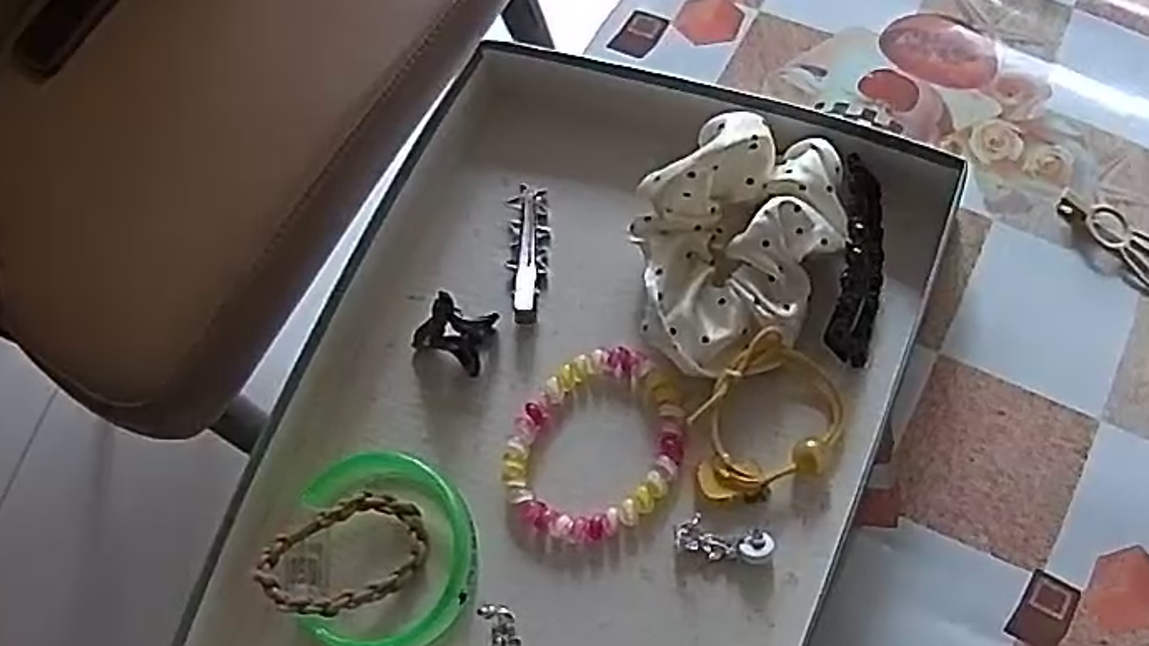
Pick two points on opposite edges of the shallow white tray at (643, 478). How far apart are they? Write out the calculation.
Actual size ≈ 21.3 cm
Opposite edges: (310, 342), (834, 557)
Size in the image = √((834 − 310)² + (557 − 342)²) = 566 px
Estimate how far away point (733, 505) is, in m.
0.36
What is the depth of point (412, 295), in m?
0.40
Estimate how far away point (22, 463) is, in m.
1.05
